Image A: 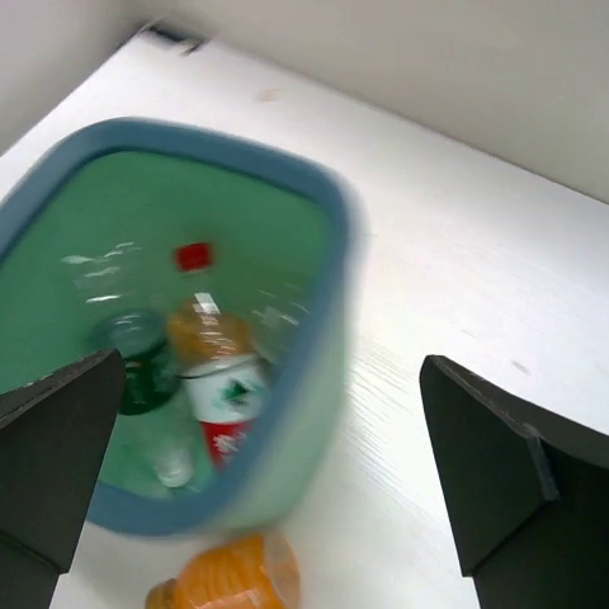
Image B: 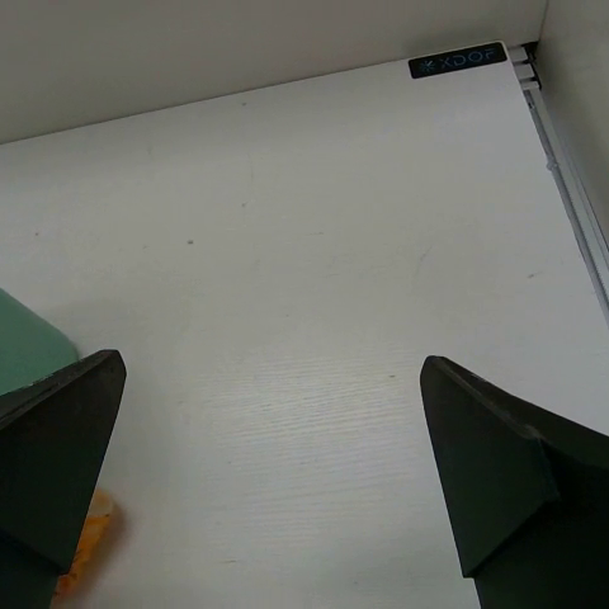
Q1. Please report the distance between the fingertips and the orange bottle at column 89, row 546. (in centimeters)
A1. 36.4 centimeters

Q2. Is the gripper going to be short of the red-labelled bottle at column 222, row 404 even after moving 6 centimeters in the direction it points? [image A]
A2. yes

